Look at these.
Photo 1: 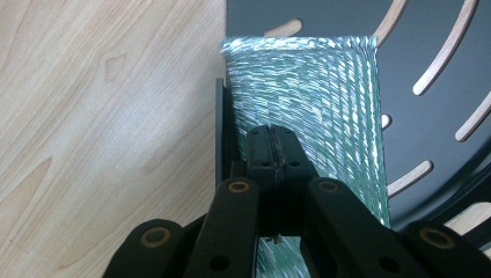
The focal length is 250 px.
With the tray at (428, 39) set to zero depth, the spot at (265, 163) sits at -6.9 cm.
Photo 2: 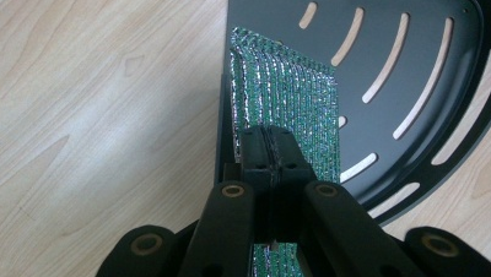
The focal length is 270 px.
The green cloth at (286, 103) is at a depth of 15.4 cm.
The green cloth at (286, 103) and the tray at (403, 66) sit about 14.0 cm from each other.
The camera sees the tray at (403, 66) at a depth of 22.8 cm.
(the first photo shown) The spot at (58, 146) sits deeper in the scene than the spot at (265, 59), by 2.5 cm.
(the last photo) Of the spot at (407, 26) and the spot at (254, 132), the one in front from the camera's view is the spot at (254, 132).
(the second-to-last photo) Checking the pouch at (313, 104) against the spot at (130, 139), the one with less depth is the pouch at (313, 104).
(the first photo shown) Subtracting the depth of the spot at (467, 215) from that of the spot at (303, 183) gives -8.2 cm.
